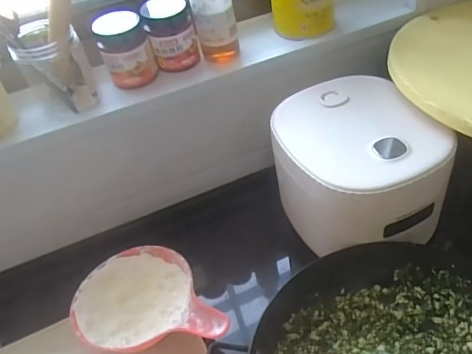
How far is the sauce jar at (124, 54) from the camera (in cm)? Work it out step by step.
Edges: (111, 10), (139, 87)
Physical span ≈ 11.9 cm
Apparent span = √((139 - 111)² + (87 - 10)²) = 82 px
Focal length ≈ 450 px
Depth = focal length · physical span / apparent span = 450 · 11.9 / 82 = 65.3 cm
